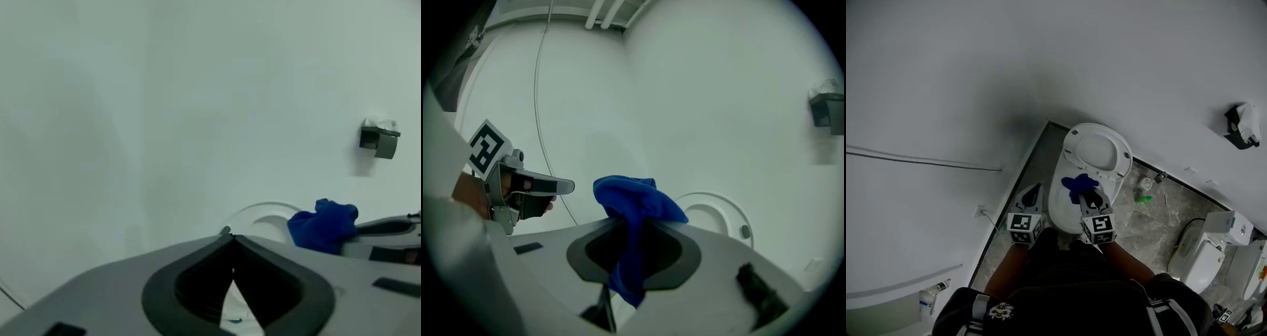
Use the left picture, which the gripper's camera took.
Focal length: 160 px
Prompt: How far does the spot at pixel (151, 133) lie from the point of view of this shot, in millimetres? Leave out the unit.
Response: 695

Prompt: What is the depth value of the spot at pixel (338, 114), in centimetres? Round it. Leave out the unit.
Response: 53

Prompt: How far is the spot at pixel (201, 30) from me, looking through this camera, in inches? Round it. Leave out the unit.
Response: 22

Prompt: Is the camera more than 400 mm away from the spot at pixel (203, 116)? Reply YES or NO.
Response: YES

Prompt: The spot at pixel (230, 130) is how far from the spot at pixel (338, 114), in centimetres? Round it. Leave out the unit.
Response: 49

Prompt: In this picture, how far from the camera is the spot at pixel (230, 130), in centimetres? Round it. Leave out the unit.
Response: 63

